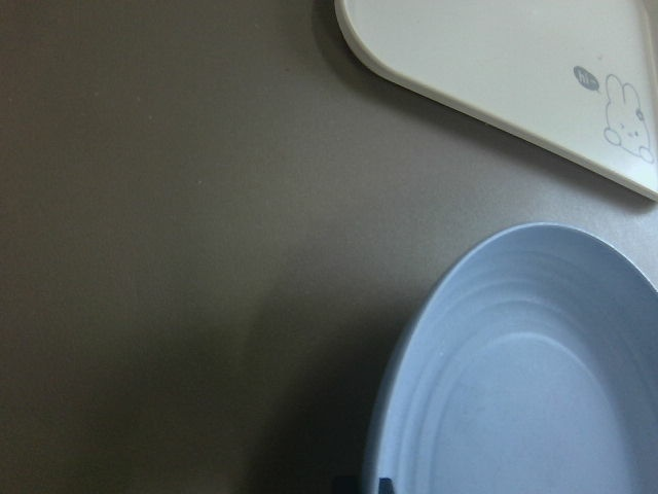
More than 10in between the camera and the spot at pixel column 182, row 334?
No.
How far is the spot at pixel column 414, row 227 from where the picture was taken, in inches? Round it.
9in.
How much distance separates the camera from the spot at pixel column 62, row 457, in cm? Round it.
14cm.
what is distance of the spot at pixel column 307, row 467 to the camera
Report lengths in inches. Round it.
7in.
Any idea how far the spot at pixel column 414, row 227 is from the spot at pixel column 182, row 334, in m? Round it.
0.12m.
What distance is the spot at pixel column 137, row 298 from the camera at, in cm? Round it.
16cm.
